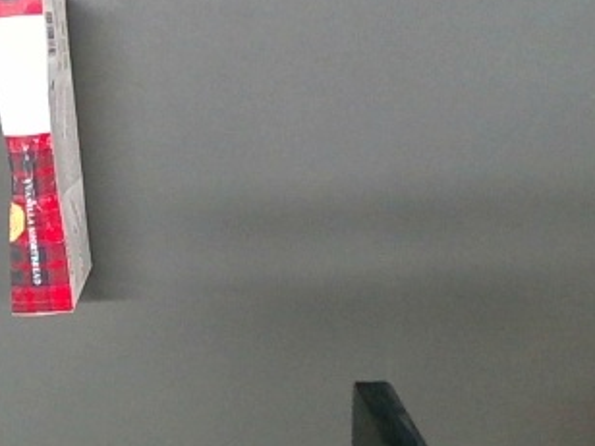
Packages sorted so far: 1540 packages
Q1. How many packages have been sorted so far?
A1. So far, 1540 packages have been sorted.

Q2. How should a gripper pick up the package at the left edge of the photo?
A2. It should grip the package gently by its sides so that it doesn't get crushed.

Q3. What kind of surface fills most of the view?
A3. Most of the view is a plain, smooth grey surface.

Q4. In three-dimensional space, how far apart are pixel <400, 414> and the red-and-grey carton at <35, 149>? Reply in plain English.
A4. Between pixel <400, 414> and the red-and-grey carton at <35, 149>, the distance is 39.2 centimeters.

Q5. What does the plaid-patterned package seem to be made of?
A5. Thin printed cardboard

